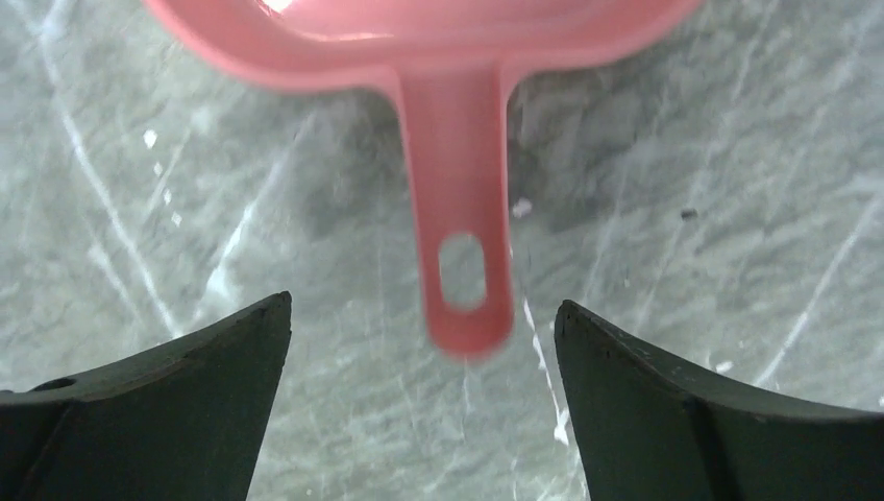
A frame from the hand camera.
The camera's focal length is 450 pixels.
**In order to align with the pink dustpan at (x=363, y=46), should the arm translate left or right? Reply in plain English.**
Should be left.

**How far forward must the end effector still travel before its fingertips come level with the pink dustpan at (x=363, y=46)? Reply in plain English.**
It's 48 mm.

